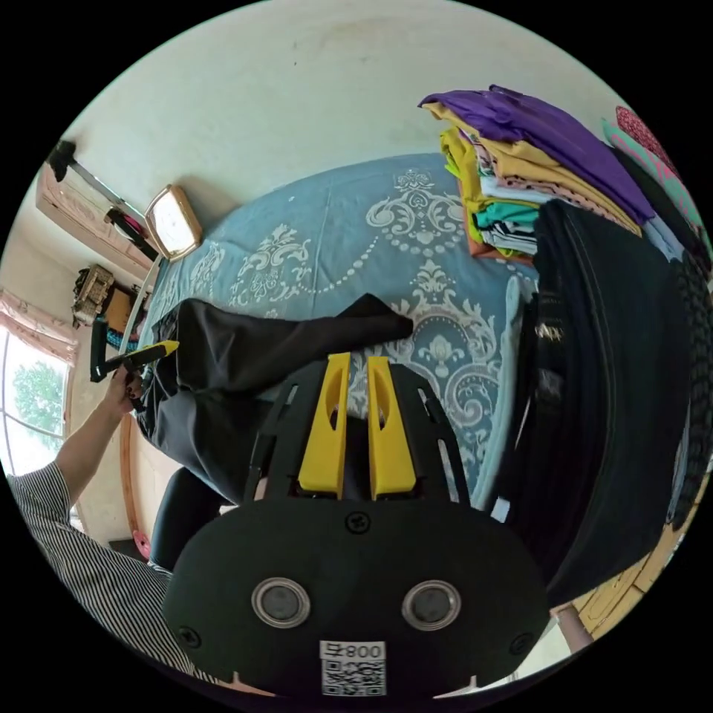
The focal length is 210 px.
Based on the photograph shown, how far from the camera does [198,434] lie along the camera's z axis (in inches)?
14.65

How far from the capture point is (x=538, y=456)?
120mm

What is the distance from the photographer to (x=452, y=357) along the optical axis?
306mm

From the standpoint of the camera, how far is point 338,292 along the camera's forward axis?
40.6 cm

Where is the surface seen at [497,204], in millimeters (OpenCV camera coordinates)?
(195, -224, 204)

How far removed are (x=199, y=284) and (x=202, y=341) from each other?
34.3cm

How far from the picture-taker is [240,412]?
1.246 feet

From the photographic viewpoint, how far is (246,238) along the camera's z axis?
1.965ft

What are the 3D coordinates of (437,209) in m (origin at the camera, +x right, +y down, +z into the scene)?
(0.181, -0.362, 0.392)

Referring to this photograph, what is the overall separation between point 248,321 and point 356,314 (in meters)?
0.280

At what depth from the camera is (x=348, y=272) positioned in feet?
1.350

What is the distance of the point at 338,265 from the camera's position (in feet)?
1.399

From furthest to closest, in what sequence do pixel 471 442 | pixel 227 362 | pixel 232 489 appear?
pixel 227 362 > pixel 232 489 > pixel 471 442

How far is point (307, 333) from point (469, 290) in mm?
296

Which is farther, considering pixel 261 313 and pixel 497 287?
pixel 261 313

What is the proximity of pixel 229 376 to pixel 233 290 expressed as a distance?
1.014 feet

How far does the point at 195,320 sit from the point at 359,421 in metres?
0.617

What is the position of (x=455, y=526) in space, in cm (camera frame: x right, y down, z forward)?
(2.6, 4.4, 4.3)

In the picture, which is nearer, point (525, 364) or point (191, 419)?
point (525, 364)

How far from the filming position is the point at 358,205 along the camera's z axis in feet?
1.522

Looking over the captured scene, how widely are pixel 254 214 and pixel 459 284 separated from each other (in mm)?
802

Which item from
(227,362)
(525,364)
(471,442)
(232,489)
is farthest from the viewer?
(227,362)
